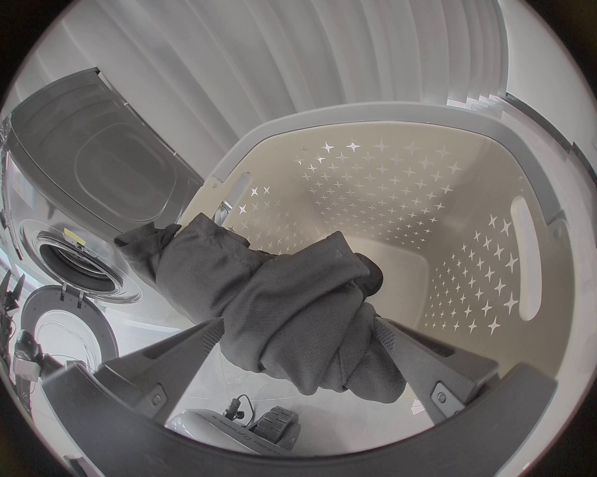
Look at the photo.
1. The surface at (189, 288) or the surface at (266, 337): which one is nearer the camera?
the surface at (266, 337)
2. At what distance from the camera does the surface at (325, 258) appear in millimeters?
about 127 millimeters
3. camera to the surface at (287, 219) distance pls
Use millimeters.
about 358 millimeters
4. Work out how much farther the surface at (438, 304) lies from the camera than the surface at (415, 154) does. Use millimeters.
about 63 millimeters
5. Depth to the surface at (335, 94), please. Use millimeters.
about 462 millimeters
